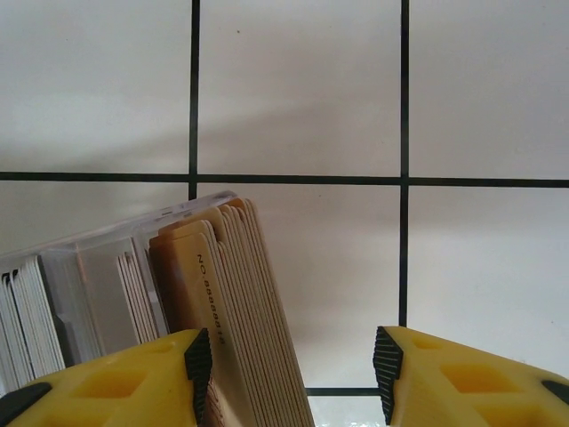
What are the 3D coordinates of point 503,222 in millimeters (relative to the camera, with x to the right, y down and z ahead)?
(106, 3, 168)

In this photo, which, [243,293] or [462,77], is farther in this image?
[462,77]

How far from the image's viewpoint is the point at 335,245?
166mm

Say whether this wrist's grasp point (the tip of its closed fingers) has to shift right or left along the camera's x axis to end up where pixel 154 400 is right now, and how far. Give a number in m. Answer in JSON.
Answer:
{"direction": "left", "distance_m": 0.024}

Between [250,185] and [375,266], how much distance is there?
7.0cm

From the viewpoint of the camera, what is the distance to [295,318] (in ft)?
0.543

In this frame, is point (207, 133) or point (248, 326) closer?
point (248, 326)

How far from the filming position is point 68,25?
0.536 feet

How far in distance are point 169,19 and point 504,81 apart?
163mm

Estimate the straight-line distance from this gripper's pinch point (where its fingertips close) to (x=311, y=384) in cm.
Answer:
8.6

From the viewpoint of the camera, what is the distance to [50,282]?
10.7 centimetres

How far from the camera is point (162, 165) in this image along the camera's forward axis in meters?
0.164

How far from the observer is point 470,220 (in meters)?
0.167

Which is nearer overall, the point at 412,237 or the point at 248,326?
the point at 248,326

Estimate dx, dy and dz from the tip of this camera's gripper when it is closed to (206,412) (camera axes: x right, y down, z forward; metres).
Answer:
(-0.026, 0.025, 0.014)

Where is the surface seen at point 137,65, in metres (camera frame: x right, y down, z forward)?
(-0.069, -0.072, 0.164)

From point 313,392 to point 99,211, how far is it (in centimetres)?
13.2

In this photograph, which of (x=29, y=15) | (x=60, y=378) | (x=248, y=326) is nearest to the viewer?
(x=60, y=378)

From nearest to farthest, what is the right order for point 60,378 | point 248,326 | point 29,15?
point 60,378
point 248,326
point 29,15

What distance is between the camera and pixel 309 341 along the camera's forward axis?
0.166m

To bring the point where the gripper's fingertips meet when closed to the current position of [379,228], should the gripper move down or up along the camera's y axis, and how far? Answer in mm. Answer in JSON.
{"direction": "up", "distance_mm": 29}

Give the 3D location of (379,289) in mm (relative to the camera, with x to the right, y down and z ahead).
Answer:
(45, 34, 166)

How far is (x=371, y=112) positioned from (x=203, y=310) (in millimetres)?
121

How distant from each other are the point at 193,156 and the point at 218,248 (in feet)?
0.284

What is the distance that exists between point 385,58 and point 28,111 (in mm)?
170

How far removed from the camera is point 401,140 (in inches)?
6.56

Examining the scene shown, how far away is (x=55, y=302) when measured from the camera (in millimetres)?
107
